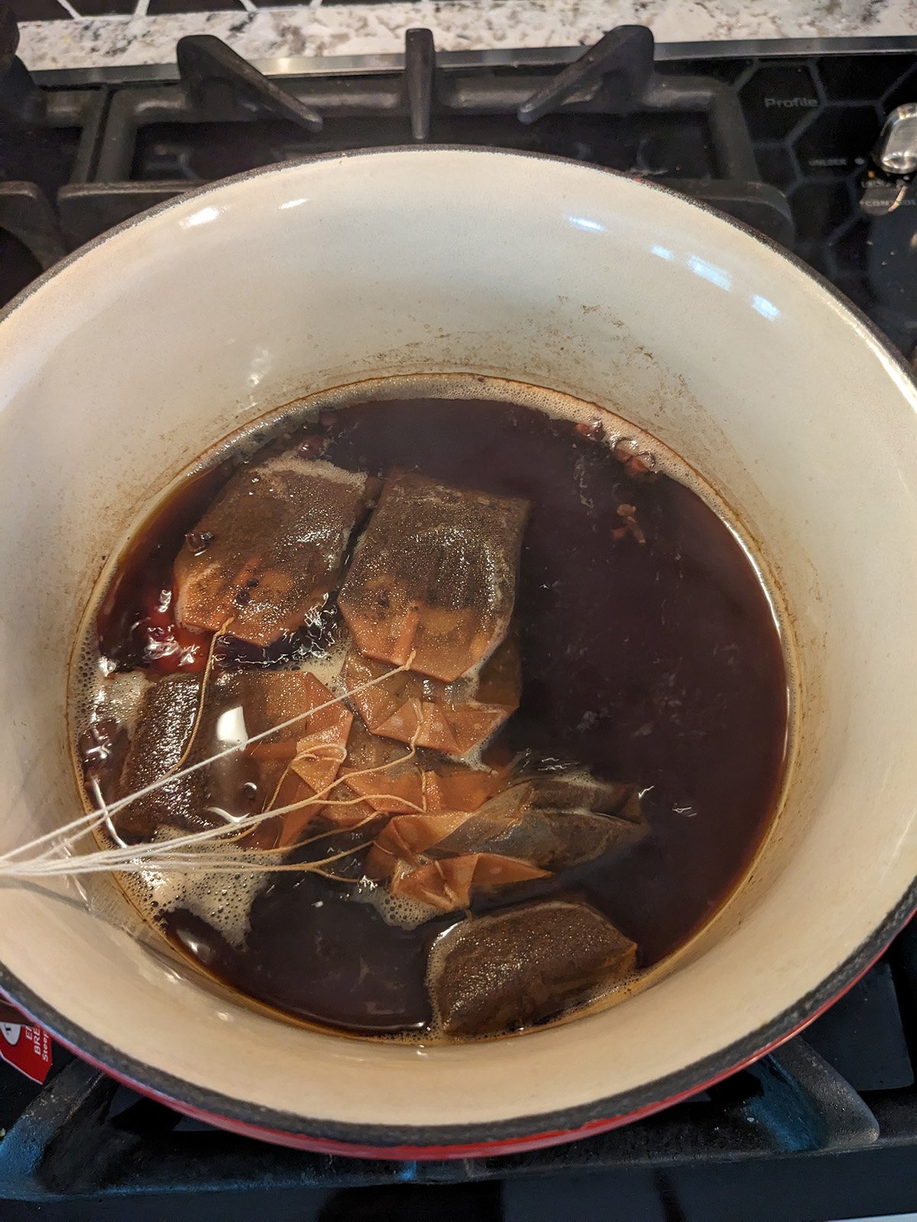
What's nearer the camera in this picture, the tea bag seen at x=513, y=830 or the cast iron burner grate seen at x=426, y=111?
tea bag
What is the depth value of the point at x=351, y=557 (centimetres)? Digits only.
35.5
Distance of the point at x=666, y=887 from the lens (centimetres)? Digits only.
31.0
What's the z-distance of the point at x=261, y=187 from the camera (centimetres)? Digits only.
31.8
Work out how far the point at x=332, y=692 is from the camera's viewpoint. Report lengths in centimetres. Digits only.
32.7
